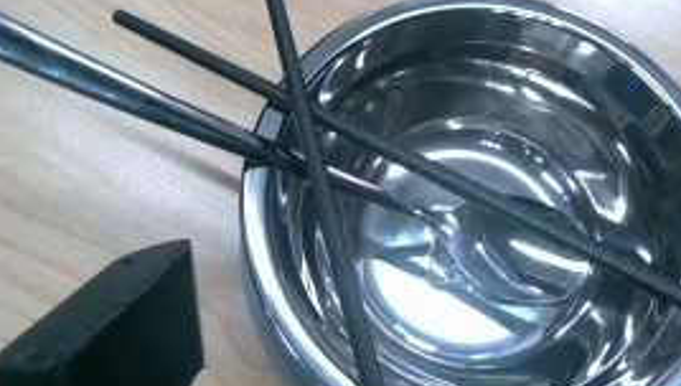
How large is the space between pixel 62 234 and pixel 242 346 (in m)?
0.074

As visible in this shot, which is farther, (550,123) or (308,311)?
(550,123)

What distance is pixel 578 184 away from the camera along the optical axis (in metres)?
0.184

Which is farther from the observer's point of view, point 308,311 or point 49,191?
point 49,191

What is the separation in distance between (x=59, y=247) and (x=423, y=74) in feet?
0.443

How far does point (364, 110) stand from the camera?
0.588ft

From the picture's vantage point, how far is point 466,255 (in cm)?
17.6

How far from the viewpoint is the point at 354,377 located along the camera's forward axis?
12.9 cm

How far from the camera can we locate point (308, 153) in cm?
14.8

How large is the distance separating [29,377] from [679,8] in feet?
0.892

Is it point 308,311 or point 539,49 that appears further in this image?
point 539,49

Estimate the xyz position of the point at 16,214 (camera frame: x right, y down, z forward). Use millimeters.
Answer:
(-110, 8, 200)

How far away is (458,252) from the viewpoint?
178 millimetres

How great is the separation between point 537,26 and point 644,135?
0.157ft

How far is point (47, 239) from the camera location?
196 millimetres

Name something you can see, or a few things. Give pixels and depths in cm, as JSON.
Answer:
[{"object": "metal spoon", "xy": [85, 69], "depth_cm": 12.9}, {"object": "shiny steel bowl", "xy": [618, 146], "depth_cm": 17.3}]

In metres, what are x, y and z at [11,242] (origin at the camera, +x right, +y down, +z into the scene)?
(-0.110, 0.017, 0.196)

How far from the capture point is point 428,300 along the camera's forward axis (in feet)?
0.585
